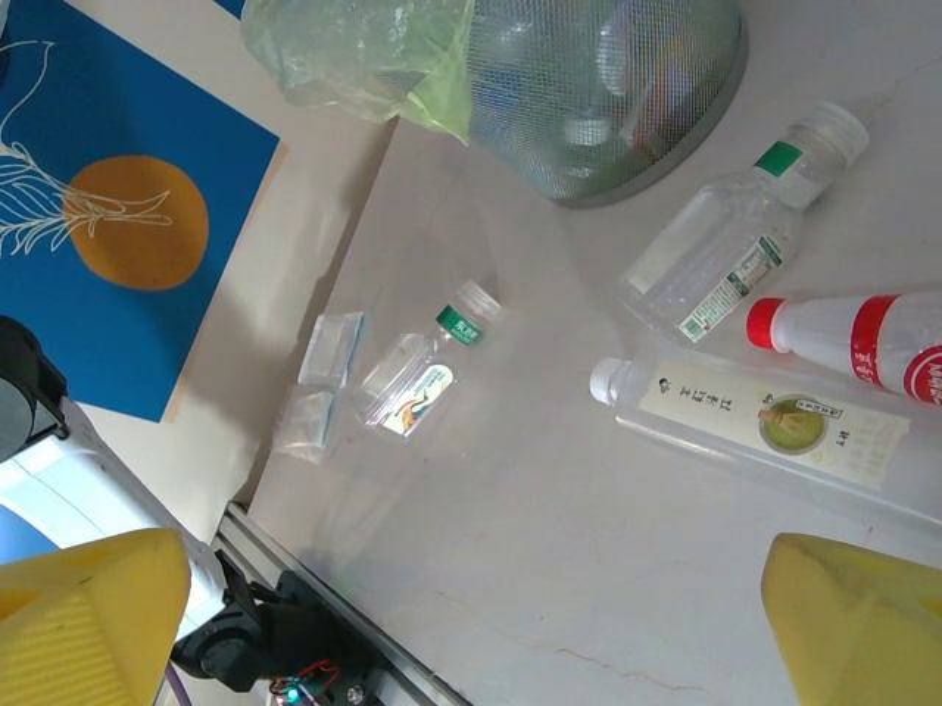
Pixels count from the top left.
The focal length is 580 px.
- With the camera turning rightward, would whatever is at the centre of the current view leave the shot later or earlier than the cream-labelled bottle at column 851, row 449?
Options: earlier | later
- earlier
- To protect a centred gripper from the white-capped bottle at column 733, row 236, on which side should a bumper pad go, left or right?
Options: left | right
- right
